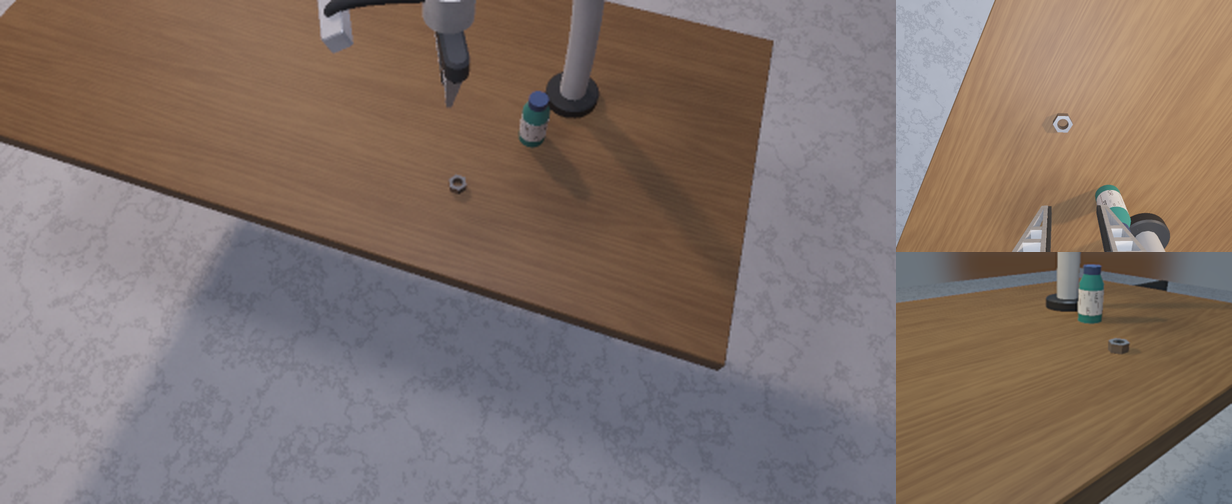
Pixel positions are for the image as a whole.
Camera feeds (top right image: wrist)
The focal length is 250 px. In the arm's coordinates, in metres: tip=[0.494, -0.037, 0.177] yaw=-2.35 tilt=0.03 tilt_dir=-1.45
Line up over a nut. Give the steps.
Nut: at (1063, 128)
Where the gripper would land: (1062, 110)
Offset right in the image: about 0.001 m
Offset up in the image: about -0.025 m
Image right, in the arm's axes = (cos(yaw), sin(yaw)) = (cos(-2.35), sin(-2.35)) = (-0.703, -0.711)
Image up, in the arm's axes = (-sin(yaw), cos(yaw)) = (0.711, -0.703)
Move = offset right * image right + offset up * image up = 0.001 * (-0.703, -0.711) + (-0.025) * (0.711, -0.703) = (-0.018, 0.017) m
New position = tip + move = (0.494, -0.037) + (-0.018, 0.017) = (0.476, -0.020) m
Distance to move = sqrt((-0.018)^2 + 0.017^2) = 0.025 m
Lined up to begin with (within 0.02 m)? 0.025 >= 0.02, so no
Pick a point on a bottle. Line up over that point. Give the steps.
Bottle: at (1114, 202)
Where the gripper would land: (1062, 110)
Offset right in the image: about 0.076 m
Offset up in the image: about -0.133 m
Image right, in the arm's axes = (cos(yaw), sin(yaw)) = (cos(-2.35), sin(-2.35)) = (-0.703, -0.711)
Image up, in the arm's axes = (-sin(yaw), cos(yaw)) = (0.711, -0.703)
Move = offset right * image right + offset up * image up = 0.076 * (-0.703, -0.711) + (-0.133) * (0.711, -0.703) = (-0.148, 0.039) m
New position = tip + move = (0.494, -0.037) + (-0.148, 0.039) = (0.346, 0.002) m
Distance to move = sqrt((-0.148)^2 + 0.039^2) = 0.153 m
Lined up to begin with (within 0.02 m)? 0.153 >= 0.02, so no
